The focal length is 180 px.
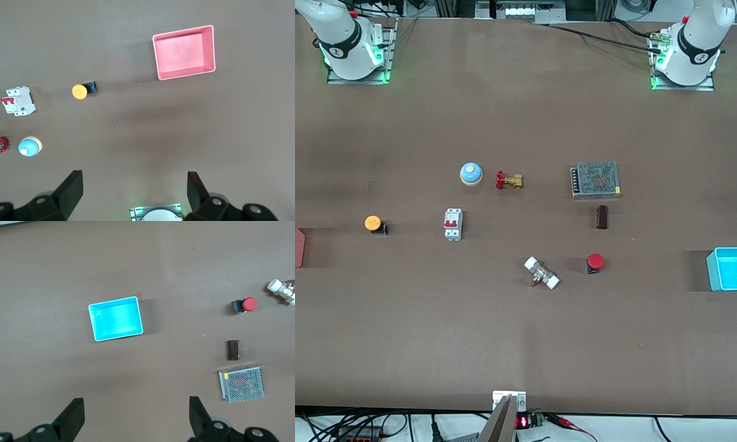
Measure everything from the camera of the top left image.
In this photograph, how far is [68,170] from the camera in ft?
2.062

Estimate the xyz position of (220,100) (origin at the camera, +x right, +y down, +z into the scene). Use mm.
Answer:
(218, -33, 544)

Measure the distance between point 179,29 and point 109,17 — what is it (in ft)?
0.622

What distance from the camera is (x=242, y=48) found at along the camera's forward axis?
0.493 meters

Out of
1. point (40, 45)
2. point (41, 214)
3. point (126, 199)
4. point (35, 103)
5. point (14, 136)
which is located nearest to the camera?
point (41, 214)

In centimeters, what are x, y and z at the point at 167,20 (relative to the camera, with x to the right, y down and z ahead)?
(5.0, -24.0, 47.0)

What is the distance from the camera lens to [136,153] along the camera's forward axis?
1.987ft

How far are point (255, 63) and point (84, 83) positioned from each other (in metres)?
0.493

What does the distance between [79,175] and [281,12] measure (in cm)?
60.2

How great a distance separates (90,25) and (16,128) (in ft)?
1.334

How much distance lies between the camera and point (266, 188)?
0.658 meters

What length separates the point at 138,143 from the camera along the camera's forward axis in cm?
59.2

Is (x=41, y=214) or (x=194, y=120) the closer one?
(x=41, y=214)

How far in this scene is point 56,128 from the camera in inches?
22.58

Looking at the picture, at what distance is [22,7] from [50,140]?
388 mm

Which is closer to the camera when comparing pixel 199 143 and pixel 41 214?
pixel 41 214

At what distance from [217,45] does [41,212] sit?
1.715 ft

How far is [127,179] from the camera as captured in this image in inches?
25.24

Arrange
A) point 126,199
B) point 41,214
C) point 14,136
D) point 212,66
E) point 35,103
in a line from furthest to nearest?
point 126,199 > point 14,136 > point 35,103 > point 212,66 > point 41,214

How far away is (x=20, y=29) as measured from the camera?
1.560 feet

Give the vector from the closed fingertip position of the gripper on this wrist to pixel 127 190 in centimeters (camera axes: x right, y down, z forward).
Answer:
(-7.0, 23.4, 49.4)

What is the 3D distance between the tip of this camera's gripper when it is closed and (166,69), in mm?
396

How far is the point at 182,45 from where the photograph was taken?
49.0 cm

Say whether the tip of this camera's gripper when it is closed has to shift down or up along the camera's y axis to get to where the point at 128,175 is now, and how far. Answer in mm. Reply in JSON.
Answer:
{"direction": "down", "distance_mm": 171}

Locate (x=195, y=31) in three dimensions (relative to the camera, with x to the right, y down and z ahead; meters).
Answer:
(0.125, -0.212, 0.472)

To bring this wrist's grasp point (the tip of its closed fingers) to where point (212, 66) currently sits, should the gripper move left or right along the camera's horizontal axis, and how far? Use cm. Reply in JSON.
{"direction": "right", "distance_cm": 17.3}
